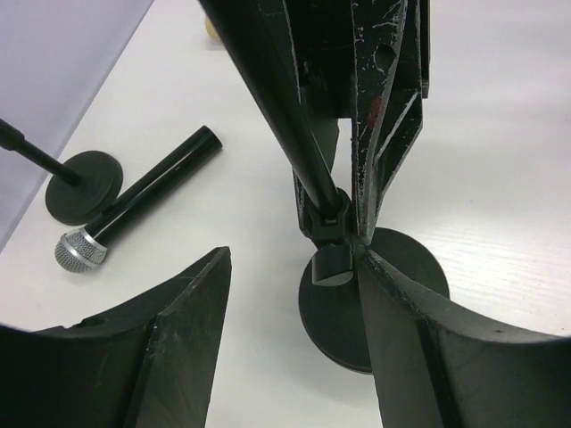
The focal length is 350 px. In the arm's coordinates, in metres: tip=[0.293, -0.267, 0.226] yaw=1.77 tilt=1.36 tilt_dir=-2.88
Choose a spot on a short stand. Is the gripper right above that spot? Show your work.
Short stand: at (74, 205)
Spot straight below the gripper: (337, 318)
Gap right in the picture ≈ -0.337 m
Gap up in the picture ≈ 0.161 m
Picture right, in the arm's axes = (cos(yaw), sin(yaw)) = (cos(1.77), sin(1.77)) = (-0.198, 0.980)
Picture up, in the arm's axes = (-sin(yaw), cos(yaw)) = (-0.980, -0.198)
Move = gap right × picture right + gap up × picture up = -0.337 × (-0.198, 0.980) + 0.161 × (-0.980, -0.198) = (-0.091, -0.362) m
New position = tip + move = (0.293, -0.267) + (-0.091, -0.362) = (0.202, -0.629) m
Distance to move = √((-0.091)² + (-0.362)²) = 0.373 m
Lined up (within 0.02 m)? 0.373 ≥ 0.02, so no
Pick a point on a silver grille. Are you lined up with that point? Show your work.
Silver grille: at (78, 251)
Spot straight below the gripper: (337, 318)
Gap right in the picture ≈ -0.283 m
Gap up in the picture ≈ 0.084 m
Picture right, in the arm's axes = (cos(yaw), sin(yaw)) = (cos(1.77), sin(1.77)) = (-0.198, 0.980)
Picture up, in the arm's axes = (-sin(yaw), cos(yaw)) = (-0.980, -0.198)
Move = gap right × picture right + gap up × picture up = -0.283 × (-0.198, 0.980) + 0.084 × (-0.980, -0.198) = (-0.026, -0.294) m
New position = tip + move = (0.293, -0.267) + (-0.026, -0.294) = (0.267, -0.561) m
Distance to move = √((-0.026)² + (-0.294)²) = 0.295 m
Lined up (within 0.02 m)? 0.295 ≥ 0.02, so no
